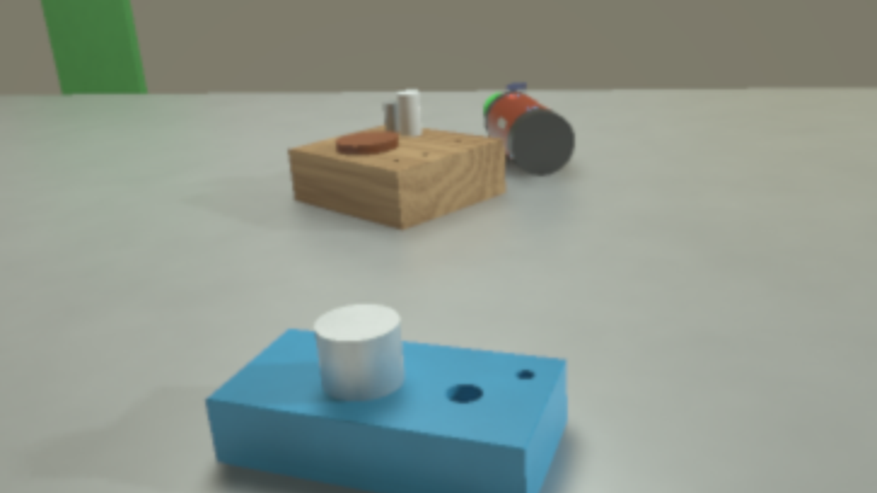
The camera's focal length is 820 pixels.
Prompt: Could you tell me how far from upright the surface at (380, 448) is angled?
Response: 0°

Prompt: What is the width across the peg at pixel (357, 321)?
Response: 1.1 inches

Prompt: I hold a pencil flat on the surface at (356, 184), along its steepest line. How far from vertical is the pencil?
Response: 0°

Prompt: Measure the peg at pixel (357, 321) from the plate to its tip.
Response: 0.8 inches

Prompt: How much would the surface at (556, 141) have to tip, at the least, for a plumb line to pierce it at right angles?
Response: 90°

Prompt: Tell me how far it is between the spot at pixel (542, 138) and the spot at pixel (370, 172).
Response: 5.5 inches

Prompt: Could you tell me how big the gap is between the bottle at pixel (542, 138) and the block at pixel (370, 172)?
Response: 1.1 inches

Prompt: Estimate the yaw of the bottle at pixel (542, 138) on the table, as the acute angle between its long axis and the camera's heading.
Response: 7°

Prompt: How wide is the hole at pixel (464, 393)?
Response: 0.5 inches

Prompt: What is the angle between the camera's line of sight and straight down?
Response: 70°

